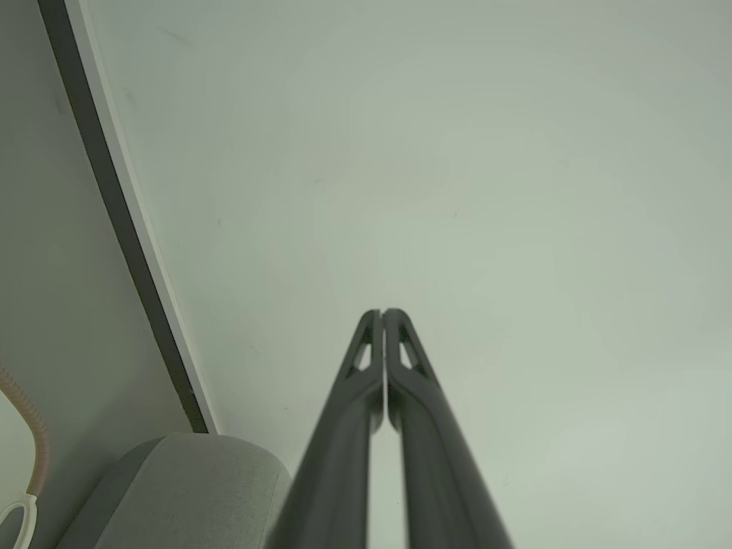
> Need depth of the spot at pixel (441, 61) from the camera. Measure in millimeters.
528 mm
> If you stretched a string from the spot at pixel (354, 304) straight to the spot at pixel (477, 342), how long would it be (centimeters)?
27 cm
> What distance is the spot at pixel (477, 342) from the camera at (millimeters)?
767 mm
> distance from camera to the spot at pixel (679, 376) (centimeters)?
77 cm
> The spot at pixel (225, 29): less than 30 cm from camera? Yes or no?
No
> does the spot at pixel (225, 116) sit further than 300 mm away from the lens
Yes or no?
Yes
